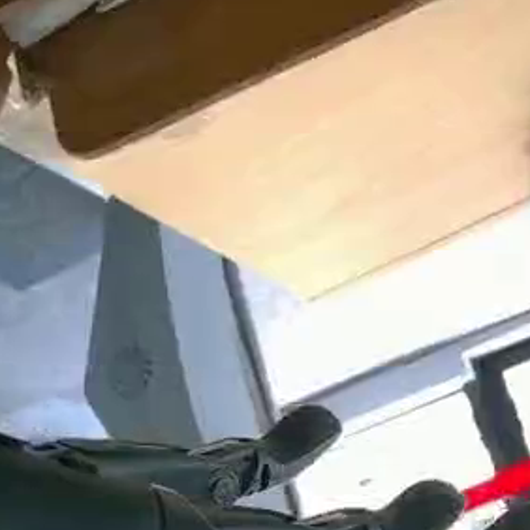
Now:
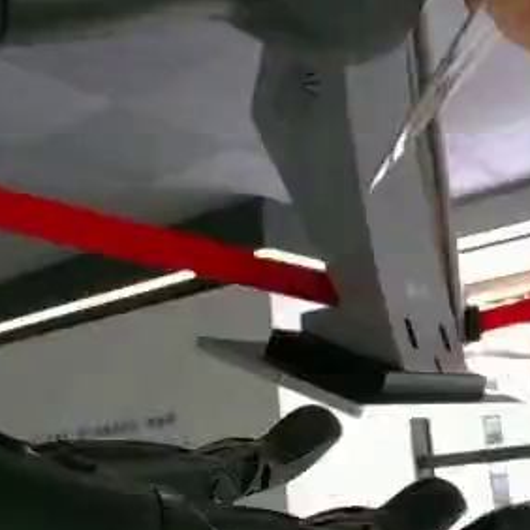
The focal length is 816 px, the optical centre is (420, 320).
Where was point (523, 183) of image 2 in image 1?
[338, 383]
